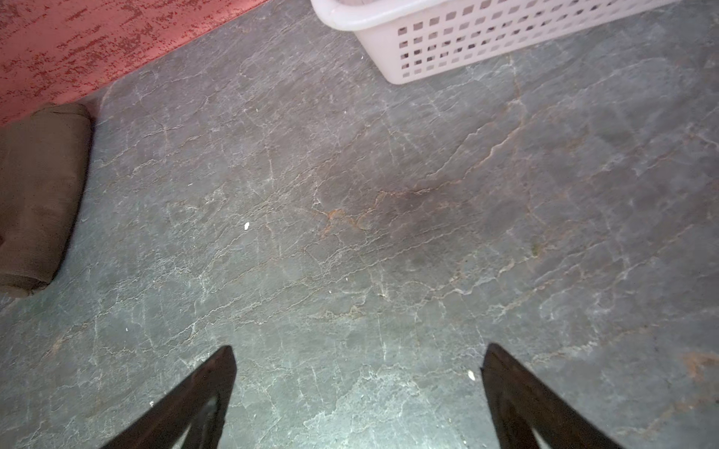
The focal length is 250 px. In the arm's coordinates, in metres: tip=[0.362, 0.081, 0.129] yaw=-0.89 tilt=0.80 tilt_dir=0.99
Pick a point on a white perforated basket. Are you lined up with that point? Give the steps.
White perforated basket: at (420, 38)
Spot straight below the gripper: (396, 328)
Error right in the picture ~ 0.036 m
Error up in the picture ~ 0.190 m
Picture right, in the arm's axes = (cos(yaw), sin(yaw)) = (cos(-0.89), sin(-0.89)) = (0.629, -0.777)
Picture up, in the arm's axes = (-sin(yaw), cos(yaw)) = (0.777, 0.629)
Move = error right * picture right + error up * picture up = 0.036 * (0.629, -0.777) + 0.190 * (0.777, 0.629) = (0.170, 0.092) m
Target = tip + move = (0.362, 0.081) + (0.170, 0.092) = (0.532, 0.173) m
Length of the move = sqrt(0.170**2 + 0.092**2) = 0.193 m
Lined up (within 0.02 m)? 0.193 >= 0.02, so no
